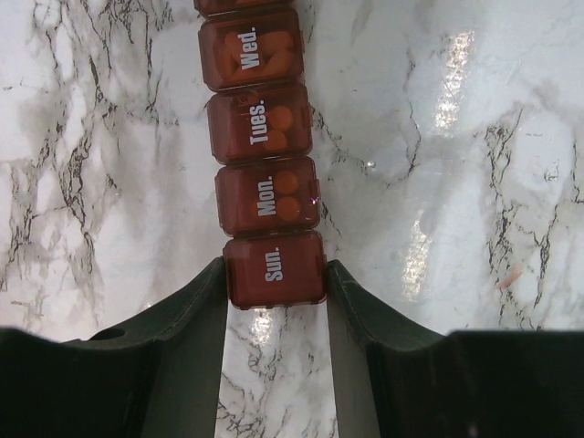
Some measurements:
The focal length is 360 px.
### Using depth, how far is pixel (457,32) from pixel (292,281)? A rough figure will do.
128 mm.

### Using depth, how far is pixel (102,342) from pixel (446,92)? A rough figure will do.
159 mm.

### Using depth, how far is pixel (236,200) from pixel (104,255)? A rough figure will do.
88 mm.

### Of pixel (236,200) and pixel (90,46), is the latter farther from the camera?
Yes.

